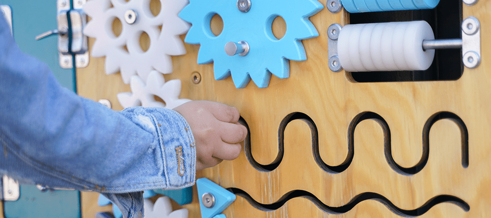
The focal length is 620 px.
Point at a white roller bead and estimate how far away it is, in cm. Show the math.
Pixel: (385, 46)
Edge pixels: (338, 48), (434, 50)
Size in the image = sqrt((434 - 338)^2 + (50 - 48)^2) = 96 px
Real size: about 8.7 cm
Distance = focal length * real size / size in the image = 620 * 8.7 / 96 = 56.2 cm
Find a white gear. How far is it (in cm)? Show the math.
Pixel: (152, 91)
Edge pixels: (117, 94), (190, 100)
Size in the image = sqrt((190 - 117)^2 + (100 - 94)^2) = 73 px
Real size: about 8.1 cm
Distance = focal length * real size / size in the image = 620 * 8.1 / 73 = 68.8 cm
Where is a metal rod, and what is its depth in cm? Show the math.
Pixel: (442, 44)
Edge pixels: (422, 45), (461, 43)
Size in the image = sqrt((461 - 422)^2 + (45 - 43)^2) = 39 px
Real size: about 3.4 cm
Distance = focal length * real size / size in the image = 620 * 3.4 / 39 = 54.1 cm
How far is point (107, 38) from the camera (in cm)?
71.5
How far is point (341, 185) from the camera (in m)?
0.602
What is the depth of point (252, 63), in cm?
63.1
